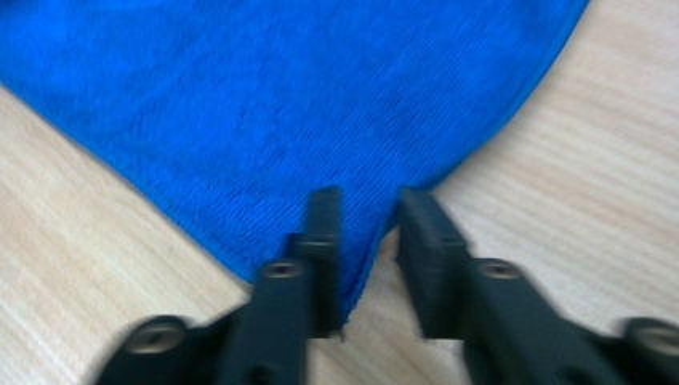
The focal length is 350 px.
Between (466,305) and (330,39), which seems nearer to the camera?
(466,305)

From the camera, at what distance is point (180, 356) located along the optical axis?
52mm

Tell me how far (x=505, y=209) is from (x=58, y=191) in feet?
0.618

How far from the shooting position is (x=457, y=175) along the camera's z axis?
12.6 centimetres

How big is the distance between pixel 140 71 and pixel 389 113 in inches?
4.85

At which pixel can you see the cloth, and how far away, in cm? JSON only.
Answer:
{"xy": [265, 105], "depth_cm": 14.3}

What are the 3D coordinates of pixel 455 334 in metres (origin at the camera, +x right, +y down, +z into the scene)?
(0.025, 0.031, 0.076)

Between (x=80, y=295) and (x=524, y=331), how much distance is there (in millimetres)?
154

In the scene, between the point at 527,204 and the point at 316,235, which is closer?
the point at 316,235

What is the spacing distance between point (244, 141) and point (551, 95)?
0.415 ft

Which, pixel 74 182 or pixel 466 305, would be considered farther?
pixel 74 182

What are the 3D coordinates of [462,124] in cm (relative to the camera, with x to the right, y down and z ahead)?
(4.4, -2.4, 12.3)

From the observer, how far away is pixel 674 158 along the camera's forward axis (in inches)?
5.03

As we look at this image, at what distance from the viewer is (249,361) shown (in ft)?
0.156

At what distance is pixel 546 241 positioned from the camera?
0.122 m

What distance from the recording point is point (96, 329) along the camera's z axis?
0.128 metres

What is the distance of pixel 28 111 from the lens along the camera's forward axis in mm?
174

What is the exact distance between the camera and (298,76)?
0.486 ft
